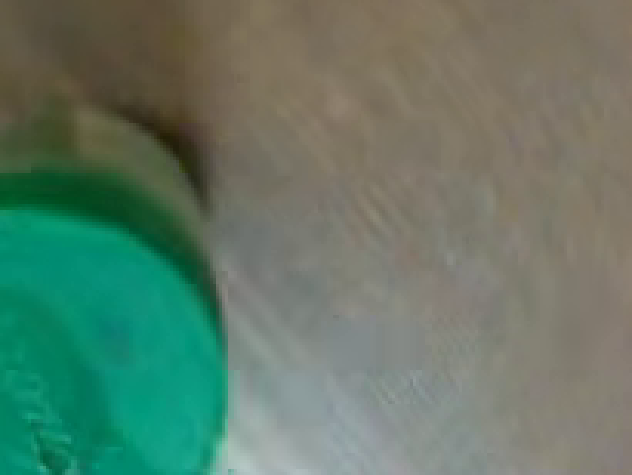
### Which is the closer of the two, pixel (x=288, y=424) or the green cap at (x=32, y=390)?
The green cap at (x=32, y=390).

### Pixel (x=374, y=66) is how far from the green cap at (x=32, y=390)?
4.7 in.

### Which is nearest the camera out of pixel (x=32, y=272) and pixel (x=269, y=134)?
Pixel (x=32, y=272).

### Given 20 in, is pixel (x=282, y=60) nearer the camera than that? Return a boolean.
True

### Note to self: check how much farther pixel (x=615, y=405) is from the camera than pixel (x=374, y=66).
1.5 in.

